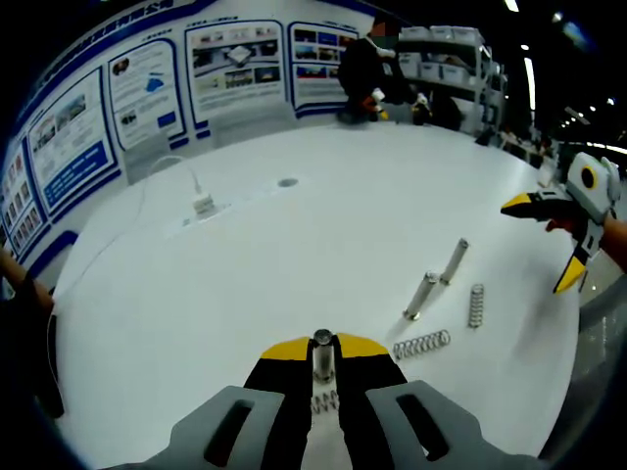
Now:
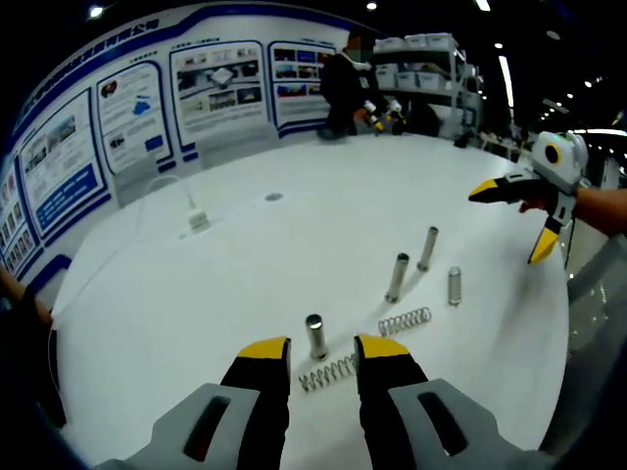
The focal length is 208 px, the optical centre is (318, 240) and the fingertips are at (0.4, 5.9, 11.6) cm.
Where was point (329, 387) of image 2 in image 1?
[333, 411]
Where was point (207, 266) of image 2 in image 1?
[209, 259]
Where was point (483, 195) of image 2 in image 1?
[515, 209]
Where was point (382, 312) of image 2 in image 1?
[399, 332]
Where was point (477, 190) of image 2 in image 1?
[510, 203]
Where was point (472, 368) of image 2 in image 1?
[483, 397]
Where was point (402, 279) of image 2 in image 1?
[425, 297]
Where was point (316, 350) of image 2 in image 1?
[322, 371]
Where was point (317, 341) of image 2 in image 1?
[323, 362]
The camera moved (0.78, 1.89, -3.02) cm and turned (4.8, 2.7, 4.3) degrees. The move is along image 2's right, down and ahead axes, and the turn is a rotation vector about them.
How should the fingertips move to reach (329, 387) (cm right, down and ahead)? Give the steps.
In image 1: (333, 411)
Lens distortion: too large to triangulate
Depth by eye ≈ 13.6 cm
Right of the camera ≈ 0.9 cm
Down from the camera ≈ 11.7 cm
From the fingertips = (right, down, depth) − fingertips = (0.9, 11.7, 13.6) − (0.4, 5.9, 11.6) = (0.5, 5.8, 2.0) cm
Would closing now pinch that exact spot? no
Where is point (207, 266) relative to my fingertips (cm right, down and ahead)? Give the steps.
In image 1: (209, 259)
Lens distortion: large, but it has little effect on this depth
With the camera's turn undone = (209, 259) rotated by (-4.8, -2.7, -4.3) degrees = (197, 286)
Disparity in y = 286 − 266 = 20 px
Pixels from centre = 286 − 240 = 46 px
Depth = (focal length × move down − pixels from centre × move ahead) / disparity = (208 × 1.89 − 46 × (-3.02)) / 20 = (393.12 − (-138.92)) / 20 = 532.04 / 20 = 26.6 cm
Right of the camera ≈ -15.9 cm
Down from the camera ≈ 3.8 cm
From the fingertips = (right, down, depth) − fingertips = (-15.9, 3.8, 26.6) − (0.4, 5.9, 11.6) = (-16.3, -2.1, 15.0) cm
Would closing now pinch that exact spot? no
